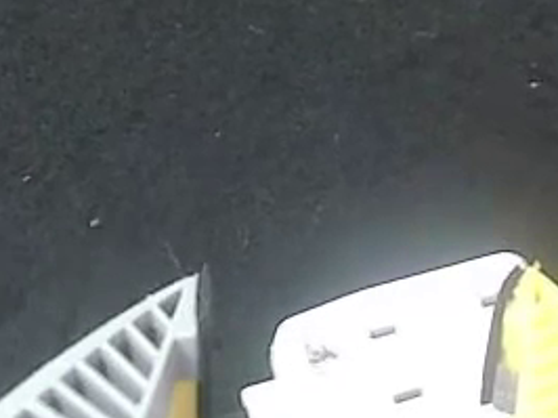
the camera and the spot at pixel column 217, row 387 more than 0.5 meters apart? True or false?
False
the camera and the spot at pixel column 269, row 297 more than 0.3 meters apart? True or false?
False
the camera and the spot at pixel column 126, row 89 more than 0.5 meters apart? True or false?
False
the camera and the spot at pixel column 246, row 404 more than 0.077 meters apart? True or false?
True
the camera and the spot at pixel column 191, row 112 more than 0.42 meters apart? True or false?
False
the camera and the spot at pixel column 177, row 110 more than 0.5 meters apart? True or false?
False
